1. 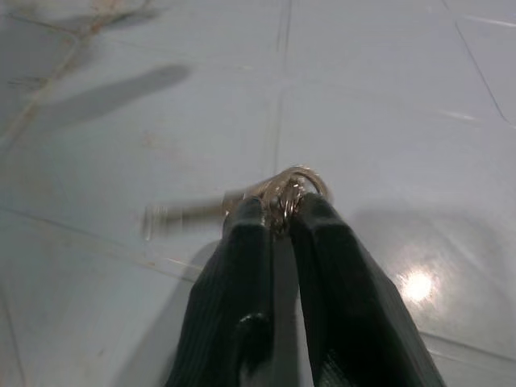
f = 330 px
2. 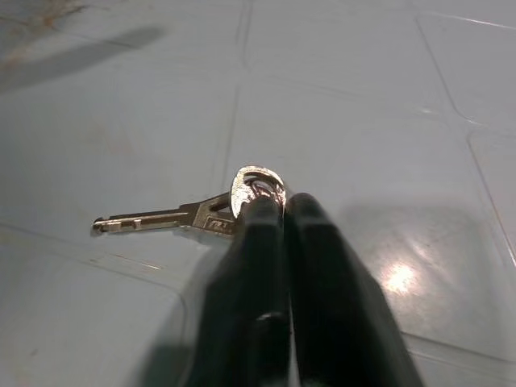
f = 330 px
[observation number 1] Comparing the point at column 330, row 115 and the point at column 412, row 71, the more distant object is the point at column 412, row 71.
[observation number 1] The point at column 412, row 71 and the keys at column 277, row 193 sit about 0.113 metres from each other.
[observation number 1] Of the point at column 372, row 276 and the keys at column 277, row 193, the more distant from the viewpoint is the keys at column 277, row 193.
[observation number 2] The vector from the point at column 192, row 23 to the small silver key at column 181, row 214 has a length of 0.130 metres.
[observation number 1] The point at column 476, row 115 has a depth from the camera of 0.158 metres.
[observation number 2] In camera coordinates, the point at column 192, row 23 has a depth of 0.187 metres.
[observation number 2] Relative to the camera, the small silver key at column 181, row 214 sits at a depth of 0.110 metres.
